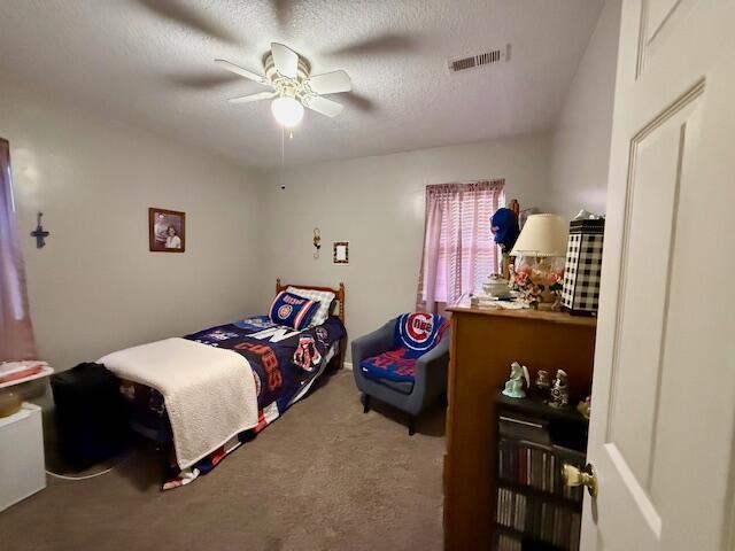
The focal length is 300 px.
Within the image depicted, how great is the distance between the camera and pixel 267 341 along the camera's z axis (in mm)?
2695

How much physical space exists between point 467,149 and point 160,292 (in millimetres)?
3268

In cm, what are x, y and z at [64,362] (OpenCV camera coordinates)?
(-229, 66, 228)

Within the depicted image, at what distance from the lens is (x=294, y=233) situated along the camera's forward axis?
383 centimetres

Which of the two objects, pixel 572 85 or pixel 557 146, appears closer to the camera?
pixel 572 85

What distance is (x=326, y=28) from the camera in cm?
145

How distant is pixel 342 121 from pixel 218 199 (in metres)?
1.80

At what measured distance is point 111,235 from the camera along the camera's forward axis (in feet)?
8.25

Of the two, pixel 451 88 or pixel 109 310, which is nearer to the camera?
pixel 451 88

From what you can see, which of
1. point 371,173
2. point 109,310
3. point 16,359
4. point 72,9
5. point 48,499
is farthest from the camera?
point 371,173

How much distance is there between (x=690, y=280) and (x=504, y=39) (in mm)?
1650

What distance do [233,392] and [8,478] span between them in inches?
44.5

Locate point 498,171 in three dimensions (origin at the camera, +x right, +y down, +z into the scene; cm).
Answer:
(123, -97, 282)

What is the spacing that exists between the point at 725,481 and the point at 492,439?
3.40ft

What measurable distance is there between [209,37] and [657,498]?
7.31ft

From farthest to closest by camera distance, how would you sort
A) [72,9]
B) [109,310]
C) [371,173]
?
1. [371,173]
2. [109,310]
3. [72,9]

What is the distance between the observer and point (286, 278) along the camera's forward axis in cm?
392

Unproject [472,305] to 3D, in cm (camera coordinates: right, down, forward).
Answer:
(44, 13, 128)

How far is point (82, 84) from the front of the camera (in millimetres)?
1975

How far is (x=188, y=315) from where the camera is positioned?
3.16m

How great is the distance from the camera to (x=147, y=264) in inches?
110

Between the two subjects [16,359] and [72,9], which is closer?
[72,9]

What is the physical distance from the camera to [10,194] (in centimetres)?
195
